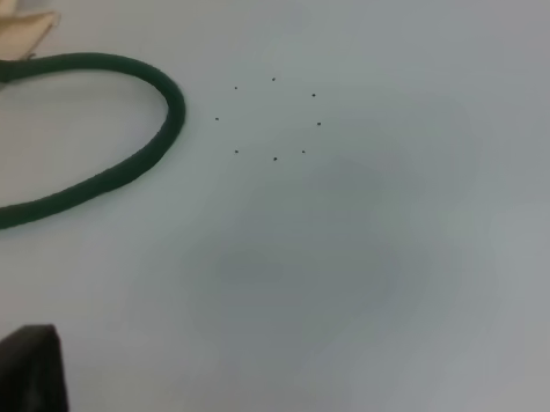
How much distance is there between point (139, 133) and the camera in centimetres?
51.5

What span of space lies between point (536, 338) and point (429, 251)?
0.265ft

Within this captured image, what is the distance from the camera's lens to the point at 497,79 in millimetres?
546

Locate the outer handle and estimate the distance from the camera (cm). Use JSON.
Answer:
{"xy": [116, 176], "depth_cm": 48.0}

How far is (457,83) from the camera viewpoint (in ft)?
1.779

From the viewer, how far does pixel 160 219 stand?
463mm

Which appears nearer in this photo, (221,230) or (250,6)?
(221,230)

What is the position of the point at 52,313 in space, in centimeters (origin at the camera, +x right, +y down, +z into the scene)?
(-12.9, 6.2, 41.9)

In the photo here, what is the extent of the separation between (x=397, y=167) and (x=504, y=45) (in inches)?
6.66

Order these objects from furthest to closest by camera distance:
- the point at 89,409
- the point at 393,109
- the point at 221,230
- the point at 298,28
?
the point at 298,28 > the point at 393,109 > the point at 221,230 > the point at 89,409

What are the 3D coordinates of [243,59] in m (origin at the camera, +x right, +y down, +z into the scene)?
(-0.025, -0.118, 0.567)

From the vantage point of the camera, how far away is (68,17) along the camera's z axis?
0.606m

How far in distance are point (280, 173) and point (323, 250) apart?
0.073 meters

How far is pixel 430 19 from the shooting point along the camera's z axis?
596 mm

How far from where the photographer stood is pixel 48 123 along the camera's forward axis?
524mm

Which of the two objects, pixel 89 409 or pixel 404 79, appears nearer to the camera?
pixel 89 409

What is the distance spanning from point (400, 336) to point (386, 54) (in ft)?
0.846

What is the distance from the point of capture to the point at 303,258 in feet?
1.439
